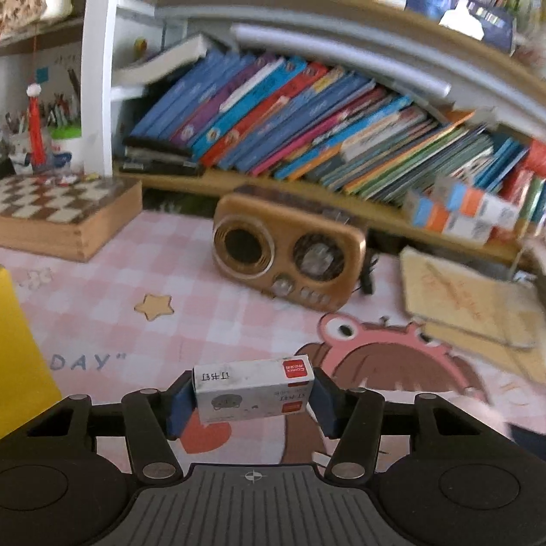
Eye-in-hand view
Operator: If both were moved onto an empty tray, which would take up less of its surface, the radio or the small box @ (x=254, y=391)?
Robot: the small box
Operator: Would a negative result for the width of the radio minus the width of the small box @ (x=254, y=391) indicate a calculation mistake?
Robot: yes
